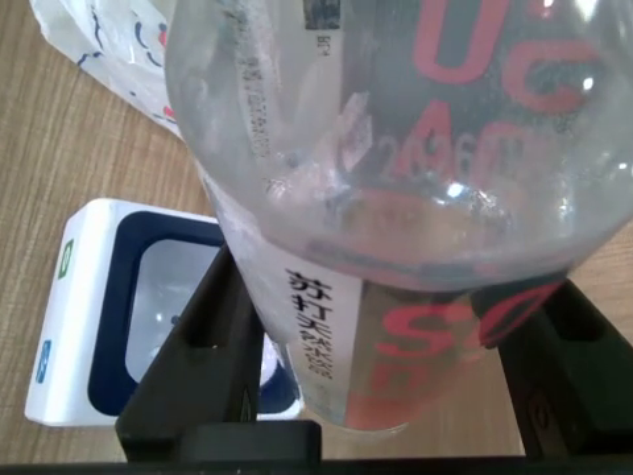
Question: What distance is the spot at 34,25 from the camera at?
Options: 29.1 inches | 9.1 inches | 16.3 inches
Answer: 9.1 inches

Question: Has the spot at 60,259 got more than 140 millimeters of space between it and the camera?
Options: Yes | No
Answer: Yes

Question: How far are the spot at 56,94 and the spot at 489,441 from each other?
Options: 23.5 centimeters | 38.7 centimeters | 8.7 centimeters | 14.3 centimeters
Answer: 38.7 centimeters

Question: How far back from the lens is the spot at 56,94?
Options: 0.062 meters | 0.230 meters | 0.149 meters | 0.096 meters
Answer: 0.230 meters

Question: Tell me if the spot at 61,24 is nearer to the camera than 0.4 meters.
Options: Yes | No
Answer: Yes

